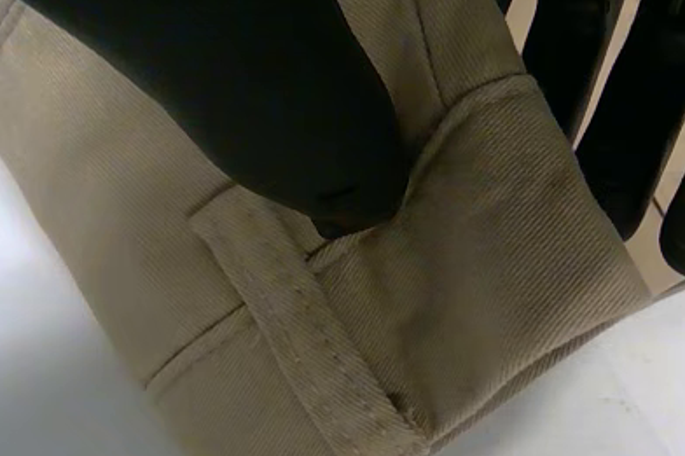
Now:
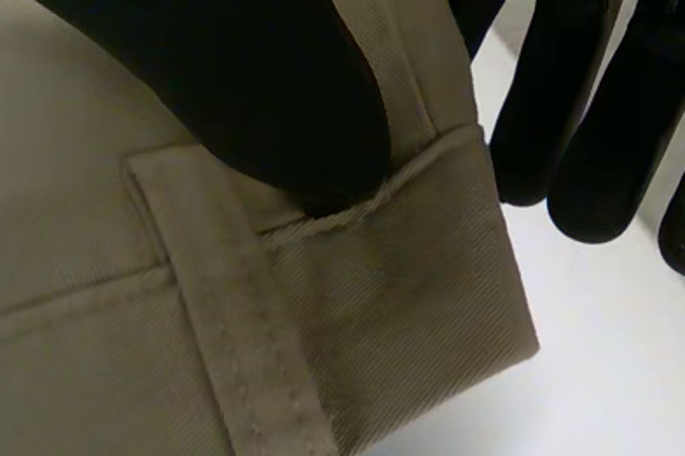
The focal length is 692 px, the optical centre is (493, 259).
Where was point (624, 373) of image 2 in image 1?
out of view
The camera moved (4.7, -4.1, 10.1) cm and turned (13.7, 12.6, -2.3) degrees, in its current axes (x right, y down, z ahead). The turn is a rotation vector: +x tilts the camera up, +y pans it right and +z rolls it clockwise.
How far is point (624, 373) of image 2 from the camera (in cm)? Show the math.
In image 1: out of view, so can't triangulate
Depth by eye ≈ 38.5 cm
